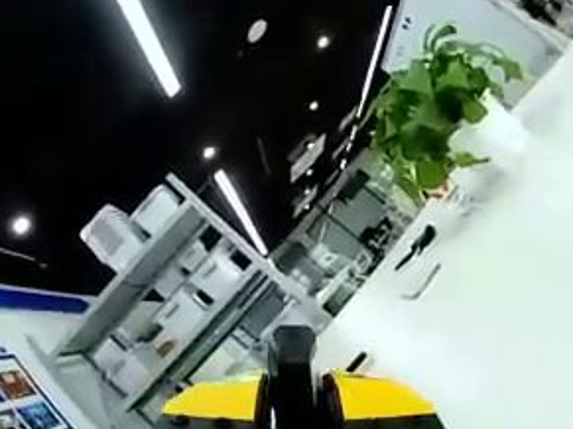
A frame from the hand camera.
[request] What is the distance between the camera and point x=146, y=331, in m? Round it.
[reply] 3.4 metres
[request] Determine whether point x=156, y=97 or point x=123, y=256 is closer to the camera.
[reply] point x=123, y=256
[request] depth from camera for point x=239, y=85
Measure in m. Round it.
[reply] 4.0 metres
[request] distance from camera to point x=209, y=79, in m? Round it.
[reply] 3.6 metres
[request] Could you estimate how far point x=247, y=282 is from the camera, in m? Round it.
[reply] 2.6 metres
[request] how far away is point x=520, y=372 from point x=239, y=85
Measure in m. Round it.
[reply] 4.0 metres
